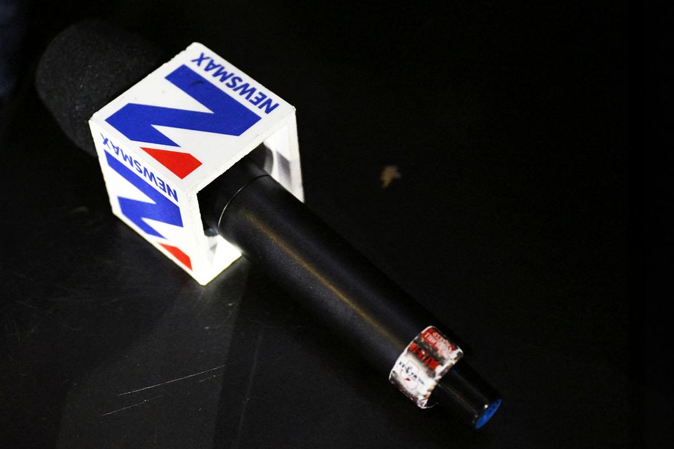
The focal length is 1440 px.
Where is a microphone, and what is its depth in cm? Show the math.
Location: (276, 232)
Edges: (52, 43), (490, 415)
Apparent size = √((490 - 52)² + (415 - 43)²) = 575 px
True size ≈ 23.2 cm
Distance = focal length × true size / apparent size = 1440 × 23.2 / 575 = 58.1 cm
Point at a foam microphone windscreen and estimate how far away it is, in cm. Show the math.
Location: (89, 73)
Edges: (51, 113), (131, 33)
Apparent size = √((131 - 51)² + (113 - 33)²) = 113 px
True size ≈ 4.9 cm
Distance = focal length × true size / apparent size = 1440 × 4.9 / 113 = 62.4 cm
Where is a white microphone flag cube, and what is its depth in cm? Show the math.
Location: (190, 151)
Edges: (145, 237), (231, 65)
Apparent size = √((231 - 145)² + (237 - 65)²) = 192 px
True size ≈ 8.0 cm
Distance = focal length × true size / apparent size = 1440 × 8.0 / 192 = 60.0 cm
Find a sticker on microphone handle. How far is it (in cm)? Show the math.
Location: (424, 365)
Edges: (404, 393), (444, 336)
Apparent size = √((444 - 404)² + (393 - 336)²) = 70 px
True size ≈ 2.7 cm
Distance = focal length × true size / apparent size = 1440 × 2.7 / 70 = 55.5 cm
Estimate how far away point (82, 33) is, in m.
0.628
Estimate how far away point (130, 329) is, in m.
0.611
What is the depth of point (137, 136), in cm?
59.0
